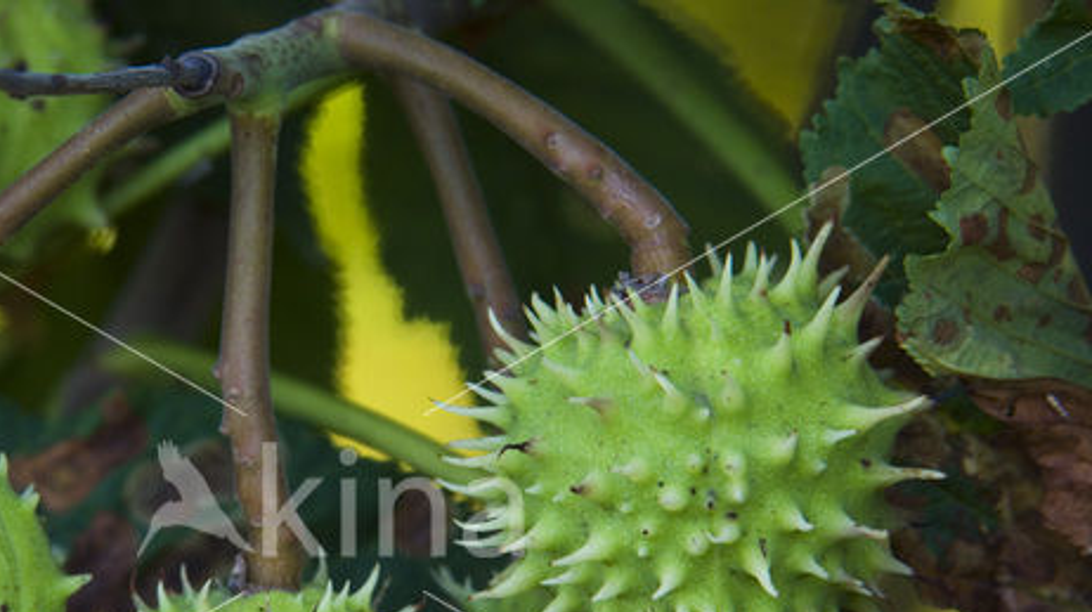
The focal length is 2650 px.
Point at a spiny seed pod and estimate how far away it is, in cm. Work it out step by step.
Location: (696, 471)
Endpoints: (473, 528), (923, 405)
Size in the image = √((923 − 473)² + (528 − 405)²) = 467 px
Actual size ≈ 5.8 cm
Depth = focal length × actual size ÷ size in the image = 2650 × 5.8 ÷ 467 = 32.9 cm
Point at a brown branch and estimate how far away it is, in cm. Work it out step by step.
Location: (254, 357)
Endpoints: (244, 112), (263, 584)
Size in the image = √((263 − 244)² + (584 − 112)²) = 472 px
Actual size ≈ 6.3 cm
Depth = focal length × actual size ÷ size in the image = 2650 × 6.3 ÷ 472 = 35.4 cm
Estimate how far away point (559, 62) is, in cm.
45.2
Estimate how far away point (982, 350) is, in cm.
34.0
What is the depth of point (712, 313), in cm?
32.9
